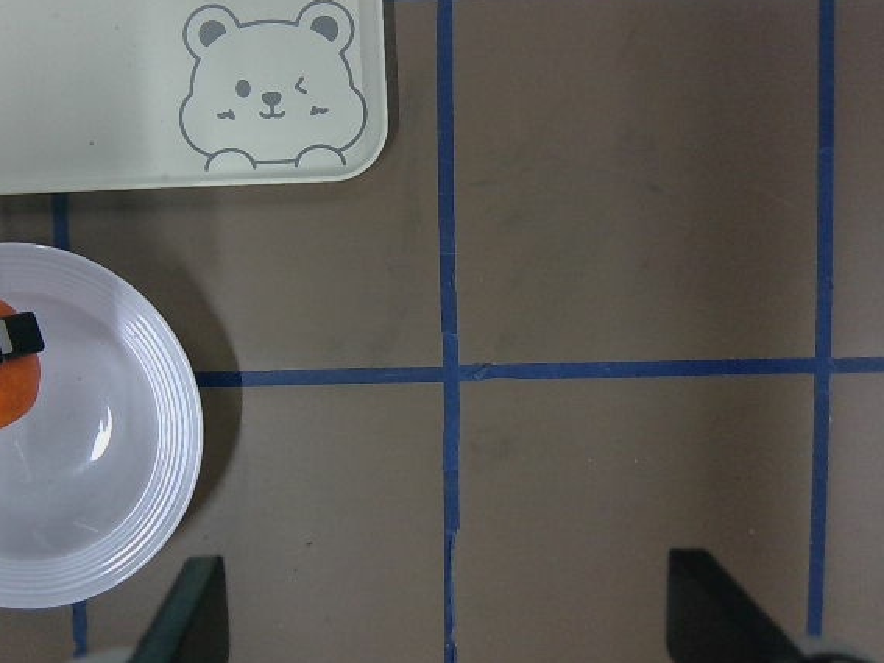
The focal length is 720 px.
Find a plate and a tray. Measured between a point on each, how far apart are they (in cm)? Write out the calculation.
Plate: pixel (36, 514), depth ≈ 46.1 cm
Tray: pixel (109, 61), depth ≈ 44.7 cm
Gap in the image plane ≈ 29.0 cm
Depth gap = 46.1 - 44.7 = 1.4 cm
Distance = sqrt(gap in the image plane^2 + depth gap^2) = sqrt(29.0^2 + 1.4^2) = 29.0 cm
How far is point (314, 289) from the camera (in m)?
0.459
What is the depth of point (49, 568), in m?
0.451
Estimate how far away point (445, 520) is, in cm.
47.0
